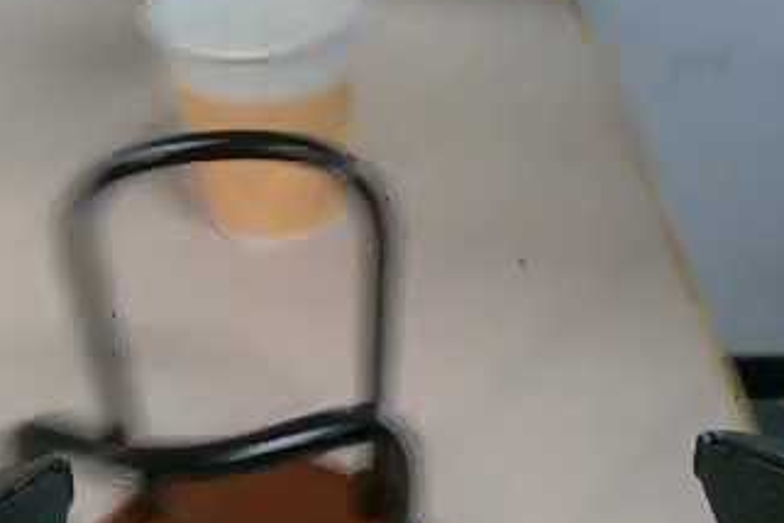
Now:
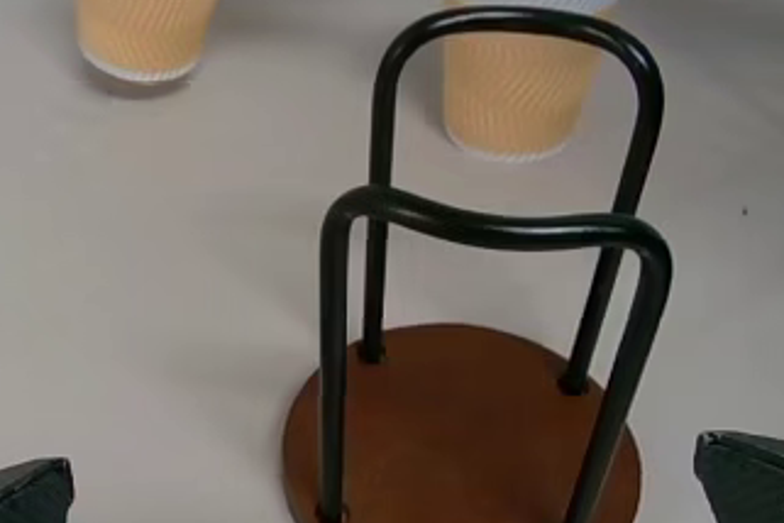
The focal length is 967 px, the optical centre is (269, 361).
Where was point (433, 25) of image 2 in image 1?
[114, 182]
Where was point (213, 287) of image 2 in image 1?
out of view
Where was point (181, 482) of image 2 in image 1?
out of view
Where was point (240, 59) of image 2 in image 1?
out of view
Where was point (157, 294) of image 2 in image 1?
out of view
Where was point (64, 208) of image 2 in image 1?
out of view
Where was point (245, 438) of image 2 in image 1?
out of view
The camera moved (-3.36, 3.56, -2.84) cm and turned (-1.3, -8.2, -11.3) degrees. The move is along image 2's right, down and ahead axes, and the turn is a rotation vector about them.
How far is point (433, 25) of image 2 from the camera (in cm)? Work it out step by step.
In image 1: (114, 182)
Lens distortion: small
Without the rotation = (114, 182) rotated by (1.3, 8.2, 11.3) degrees = (292, 148)
Disparity in x = 292 − 433 = -141 px
Pixels from centre = 292 − 269 = 23 px
Depth = (focal length × move right − pixels from centre × move ahead) ÷ disparity = (967 × (-3.36) − 23 × (-2.84)) ÷ (-141) = (-3249.12 − (-65.32)) ÷ (-141) = -3183.8 ÷ (-141) = 22.6 cm
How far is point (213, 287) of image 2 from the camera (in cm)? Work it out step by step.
In image 1: out of view, so can't triangulate
Estimated depth ≈ 33.2 cm
